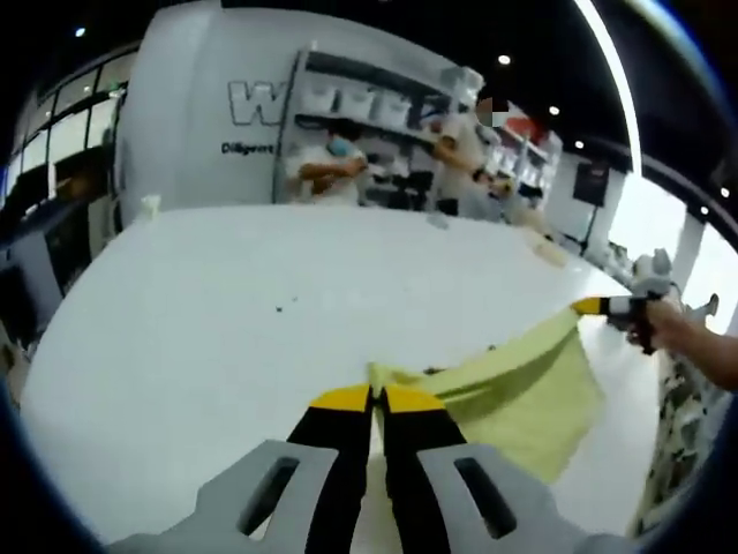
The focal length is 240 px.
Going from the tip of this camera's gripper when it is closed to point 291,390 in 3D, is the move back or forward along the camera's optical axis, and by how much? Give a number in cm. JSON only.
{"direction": "forward", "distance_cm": 10.3}

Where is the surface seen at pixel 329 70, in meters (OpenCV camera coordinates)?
(-0.442, -2.002, 1.733)

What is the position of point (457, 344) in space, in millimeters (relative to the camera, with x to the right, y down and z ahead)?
(124, 101, 345)

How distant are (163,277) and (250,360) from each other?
10.76 inches

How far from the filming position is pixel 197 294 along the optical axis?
31.5 cm

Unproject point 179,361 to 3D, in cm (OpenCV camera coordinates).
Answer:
(-22.9, 9.9, 20.7)

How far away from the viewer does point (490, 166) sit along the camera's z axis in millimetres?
1250

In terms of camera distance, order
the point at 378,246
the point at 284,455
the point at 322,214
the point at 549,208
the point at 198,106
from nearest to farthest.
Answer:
the point at 284,455 < the point at 378,246 < the point at 322,214 < the point at 198,106 < the point at 549,208

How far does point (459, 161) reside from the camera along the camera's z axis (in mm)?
1239

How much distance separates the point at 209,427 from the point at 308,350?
154 mm

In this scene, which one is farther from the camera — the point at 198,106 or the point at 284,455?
the point at 198,106

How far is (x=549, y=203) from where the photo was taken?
3.92 metres

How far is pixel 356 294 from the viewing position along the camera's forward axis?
1.351ft

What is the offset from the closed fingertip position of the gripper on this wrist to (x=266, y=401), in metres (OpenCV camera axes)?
(-0.106, 0.074, 0.083)

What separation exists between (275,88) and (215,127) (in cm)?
68.4

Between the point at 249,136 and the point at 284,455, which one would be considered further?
the point at 249,136

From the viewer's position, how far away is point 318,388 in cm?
23.9

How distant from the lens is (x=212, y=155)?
5.758 ft

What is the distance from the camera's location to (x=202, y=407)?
0.569 feet

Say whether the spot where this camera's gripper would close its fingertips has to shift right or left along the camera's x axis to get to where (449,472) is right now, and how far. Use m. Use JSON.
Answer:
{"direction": "right", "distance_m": 0.021}

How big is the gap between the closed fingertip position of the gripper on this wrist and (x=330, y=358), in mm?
171

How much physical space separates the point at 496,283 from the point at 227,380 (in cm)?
60.4

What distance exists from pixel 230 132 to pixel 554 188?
5.45m

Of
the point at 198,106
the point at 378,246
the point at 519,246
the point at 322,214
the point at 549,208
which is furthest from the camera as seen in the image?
the point at 549,208

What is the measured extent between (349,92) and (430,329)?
2027 mm

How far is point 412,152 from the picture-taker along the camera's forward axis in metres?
2.66

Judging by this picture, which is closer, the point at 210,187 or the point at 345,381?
the point at 345,381
